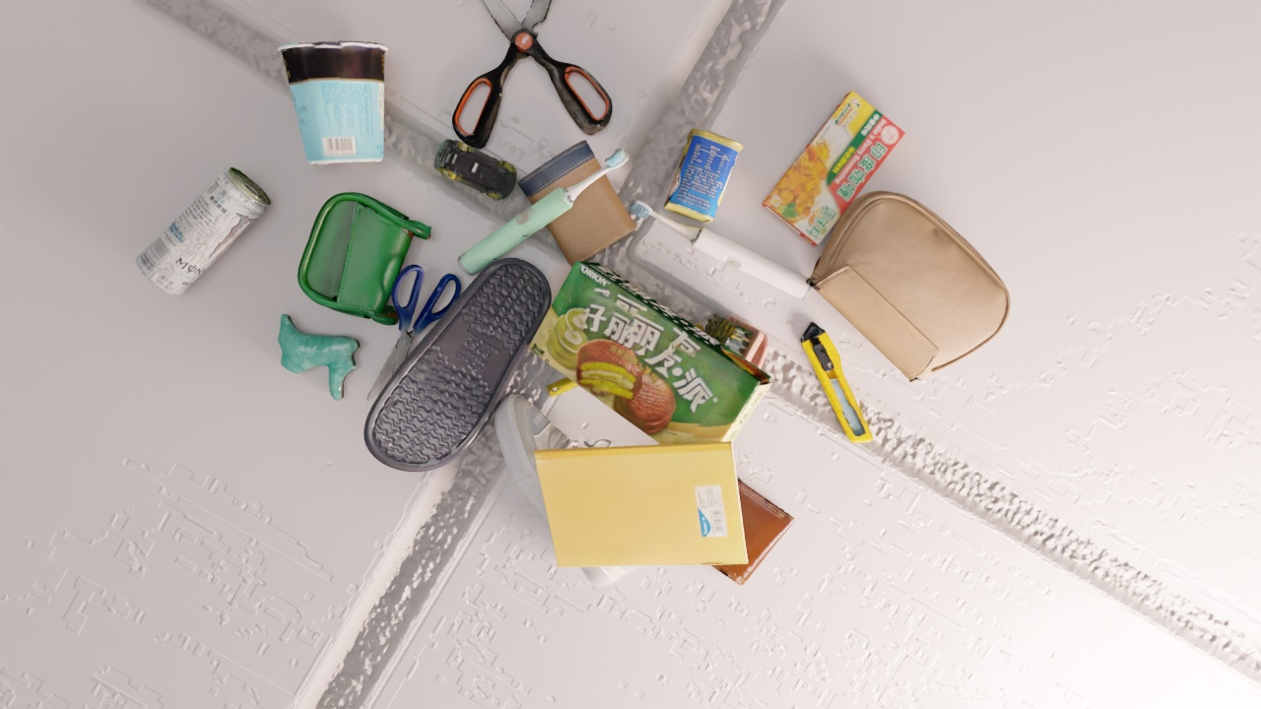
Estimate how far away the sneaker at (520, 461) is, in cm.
99.2
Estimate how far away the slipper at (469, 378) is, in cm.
99.6
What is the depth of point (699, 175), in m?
0.935
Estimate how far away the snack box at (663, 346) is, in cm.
95.5
